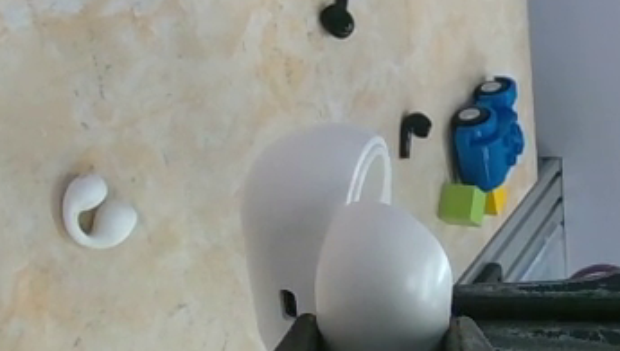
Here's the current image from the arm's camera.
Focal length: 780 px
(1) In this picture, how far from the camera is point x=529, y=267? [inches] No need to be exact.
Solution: Roughly 29 in from the viewpoint.
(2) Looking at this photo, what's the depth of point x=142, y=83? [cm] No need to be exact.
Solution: Around 31 cm.
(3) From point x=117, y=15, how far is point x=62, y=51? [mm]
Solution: approx 30 mm
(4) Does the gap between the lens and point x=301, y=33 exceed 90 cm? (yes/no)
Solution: no
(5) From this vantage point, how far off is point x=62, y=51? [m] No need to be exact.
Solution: Around 0.28 m.
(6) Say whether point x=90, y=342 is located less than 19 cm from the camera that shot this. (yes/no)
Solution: no
